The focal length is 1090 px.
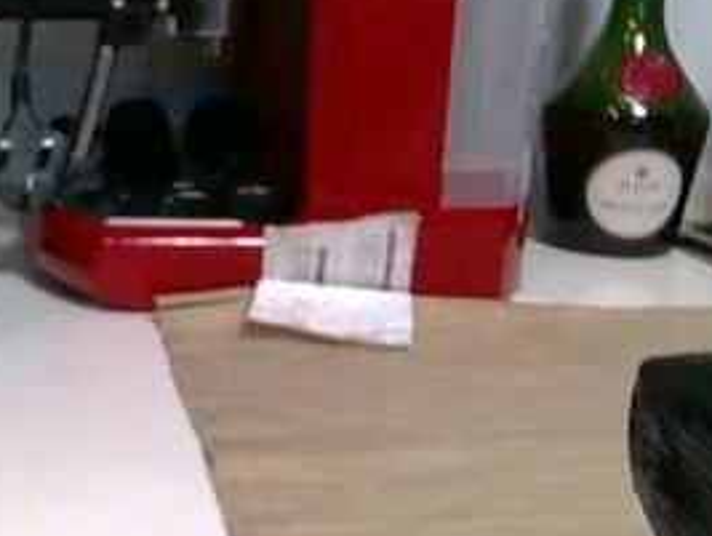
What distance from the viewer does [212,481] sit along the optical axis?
13.01 inches

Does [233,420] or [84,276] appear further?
[84,276]

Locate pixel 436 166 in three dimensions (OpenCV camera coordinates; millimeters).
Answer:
(36, -48, 526)

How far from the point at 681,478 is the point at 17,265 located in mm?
514

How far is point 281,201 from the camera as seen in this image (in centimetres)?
52.7

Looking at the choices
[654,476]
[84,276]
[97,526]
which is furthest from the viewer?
[84,276]

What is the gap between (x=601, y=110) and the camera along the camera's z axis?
0.671m

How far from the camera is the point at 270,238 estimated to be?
505 mm

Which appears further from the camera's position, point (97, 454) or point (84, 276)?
point (84, 276)

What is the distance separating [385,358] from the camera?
0.456 meters

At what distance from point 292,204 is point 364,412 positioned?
15.9cm

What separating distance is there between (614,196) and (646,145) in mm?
34

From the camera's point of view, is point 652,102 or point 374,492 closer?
point 374,492

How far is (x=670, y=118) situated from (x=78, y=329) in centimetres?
38.3

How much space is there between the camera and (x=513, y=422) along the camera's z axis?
1.310 feet

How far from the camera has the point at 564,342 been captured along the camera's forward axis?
1.624 feet

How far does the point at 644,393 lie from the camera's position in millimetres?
105

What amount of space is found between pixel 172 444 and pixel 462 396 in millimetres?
121

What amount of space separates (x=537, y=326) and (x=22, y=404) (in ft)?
0.798

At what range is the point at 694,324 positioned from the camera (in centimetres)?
54.3

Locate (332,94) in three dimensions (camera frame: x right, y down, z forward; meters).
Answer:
(-0.013, -0.081, 0.508)

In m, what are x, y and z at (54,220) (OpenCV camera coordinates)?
(-0.149, -0.024, 0.520)

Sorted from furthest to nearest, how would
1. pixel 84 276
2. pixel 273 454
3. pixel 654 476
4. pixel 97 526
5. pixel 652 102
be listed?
1. pixel 652 102
2. pixel 84 276
3. pixel 273 454
4. pixel 97 526
5. pixel 654 476
